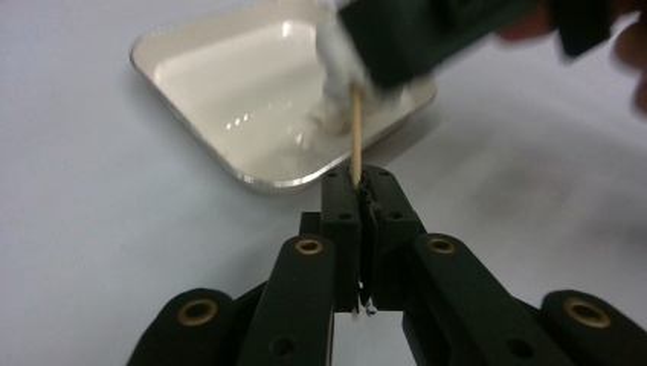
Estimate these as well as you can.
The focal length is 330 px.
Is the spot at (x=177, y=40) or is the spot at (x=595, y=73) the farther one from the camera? the spot at (x=595, y=73)
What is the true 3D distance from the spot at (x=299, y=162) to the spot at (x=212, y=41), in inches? about 4.9 in
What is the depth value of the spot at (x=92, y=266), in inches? about 5.4 in
